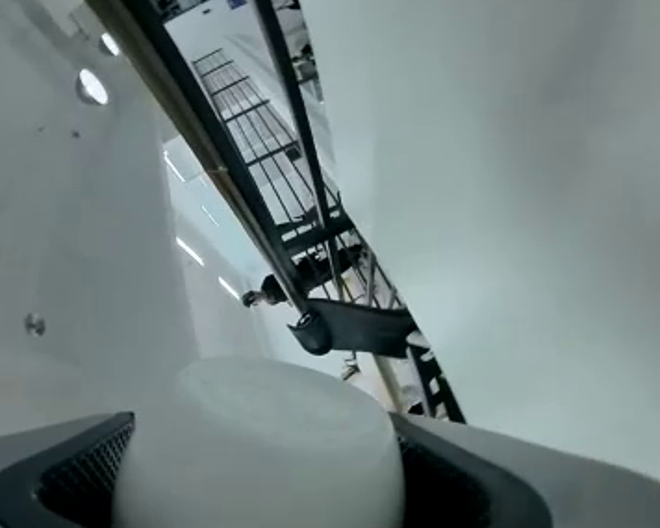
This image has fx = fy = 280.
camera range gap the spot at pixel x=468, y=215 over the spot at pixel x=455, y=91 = 0.2 feet
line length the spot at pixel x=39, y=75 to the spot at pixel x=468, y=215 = 18.4 feet
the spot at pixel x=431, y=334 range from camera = 1.6 feet
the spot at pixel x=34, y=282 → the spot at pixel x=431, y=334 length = 10.9 feet
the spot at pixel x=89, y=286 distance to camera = 7.8 feet
